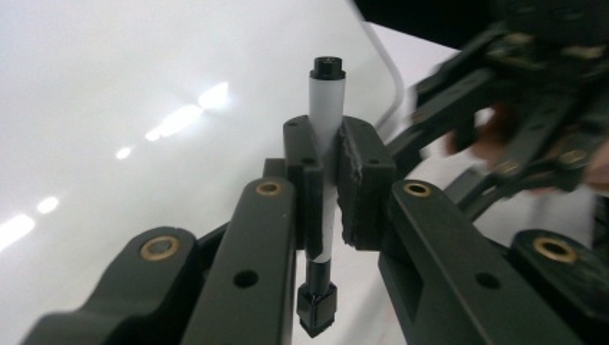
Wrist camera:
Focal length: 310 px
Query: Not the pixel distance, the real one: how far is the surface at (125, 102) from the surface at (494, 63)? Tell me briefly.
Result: Close to 20.0 centimeters.
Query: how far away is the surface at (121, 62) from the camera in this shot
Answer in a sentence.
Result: It's about 17.7 centimeters away.
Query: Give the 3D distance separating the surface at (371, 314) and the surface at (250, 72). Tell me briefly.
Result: approx 18.9 centimeters
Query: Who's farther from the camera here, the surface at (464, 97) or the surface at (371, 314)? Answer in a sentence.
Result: The farther one is the surface at (371, 314).
